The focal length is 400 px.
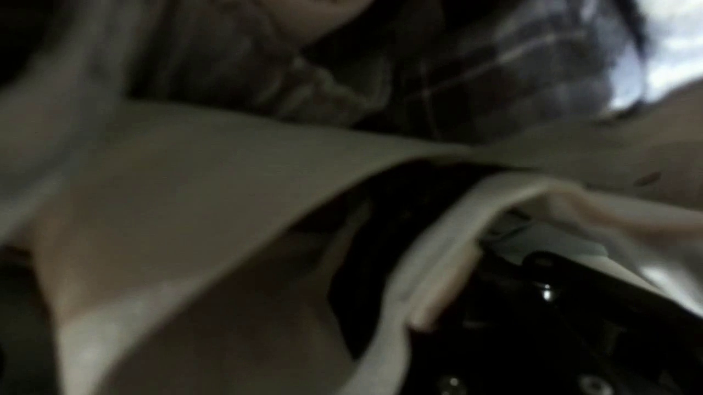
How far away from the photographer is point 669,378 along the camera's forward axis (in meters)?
0.09

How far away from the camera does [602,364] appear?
7.4 centimetres

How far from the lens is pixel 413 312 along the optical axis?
0.304 ft

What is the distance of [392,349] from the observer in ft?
0.29

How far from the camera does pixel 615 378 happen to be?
0.07m
